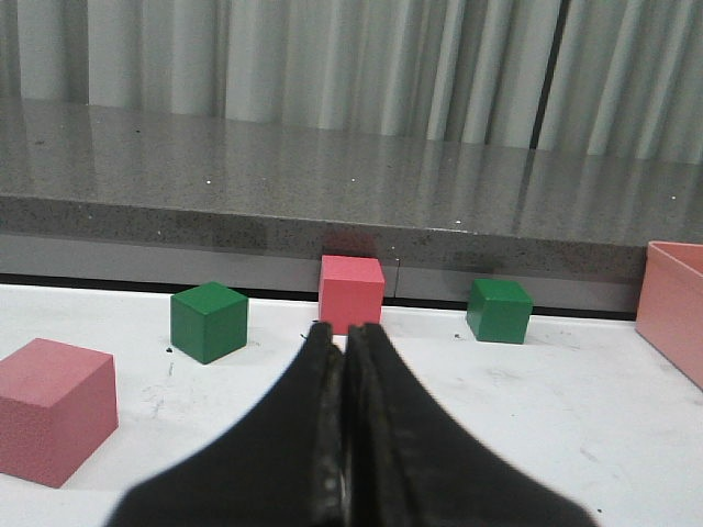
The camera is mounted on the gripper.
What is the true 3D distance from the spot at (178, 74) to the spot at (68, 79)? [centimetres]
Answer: Around 22.2 cm
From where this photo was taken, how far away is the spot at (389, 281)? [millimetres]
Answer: Around 592 mm
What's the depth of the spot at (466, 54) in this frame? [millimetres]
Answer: Around 1029 mm
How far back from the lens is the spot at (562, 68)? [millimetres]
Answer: Around 1150 mm
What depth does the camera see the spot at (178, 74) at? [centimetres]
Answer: Around 102.8 cm
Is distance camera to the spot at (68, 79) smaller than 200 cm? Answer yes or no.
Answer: Yes
